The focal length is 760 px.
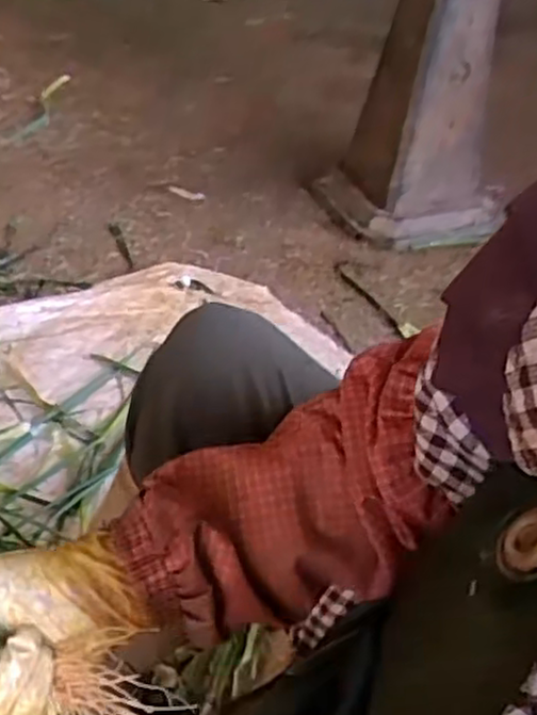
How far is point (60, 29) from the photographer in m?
2.608

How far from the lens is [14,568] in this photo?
1.215ft

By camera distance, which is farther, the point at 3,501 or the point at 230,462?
the point at 3,501

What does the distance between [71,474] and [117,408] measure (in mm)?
163

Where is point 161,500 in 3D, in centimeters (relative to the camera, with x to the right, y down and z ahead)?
(-5.5, 7.4, 38.5)

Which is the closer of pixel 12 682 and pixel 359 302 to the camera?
pixel 12 682

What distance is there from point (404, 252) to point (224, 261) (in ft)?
1.134

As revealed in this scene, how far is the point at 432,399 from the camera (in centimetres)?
30.8

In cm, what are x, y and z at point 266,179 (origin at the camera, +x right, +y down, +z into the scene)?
(-1.0, -39.3, 179.8)

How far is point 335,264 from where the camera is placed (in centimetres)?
148.2

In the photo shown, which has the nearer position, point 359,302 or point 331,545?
point 331,545

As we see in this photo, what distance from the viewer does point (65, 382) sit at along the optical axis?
1.158 meters

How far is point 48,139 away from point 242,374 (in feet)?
5.083

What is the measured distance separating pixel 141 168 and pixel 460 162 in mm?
680

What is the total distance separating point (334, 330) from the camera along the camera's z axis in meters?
1.330

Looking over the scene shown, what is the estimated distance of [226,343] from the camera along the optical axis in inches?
23.14

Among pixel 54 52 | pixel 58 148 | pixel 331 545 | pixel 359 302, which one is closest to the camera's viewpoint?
pixel 331 545

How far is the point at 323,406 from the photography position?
1.454ft

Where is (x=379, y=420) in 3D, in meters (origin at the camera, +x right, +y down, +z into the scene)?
(0.057, 0.034, 0.404)

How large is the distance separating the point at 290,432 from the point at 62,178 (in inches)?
56.35

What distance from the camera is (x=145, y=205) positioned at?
1.649 m

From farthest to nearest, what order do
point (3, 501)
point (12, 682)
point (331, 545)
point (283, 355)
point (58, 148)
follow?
point (58, 148) → point (3, 501) → point (283, 355) → point (331, 545) → point (12, 682)

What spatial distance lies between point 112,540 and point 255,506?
0.078 meters
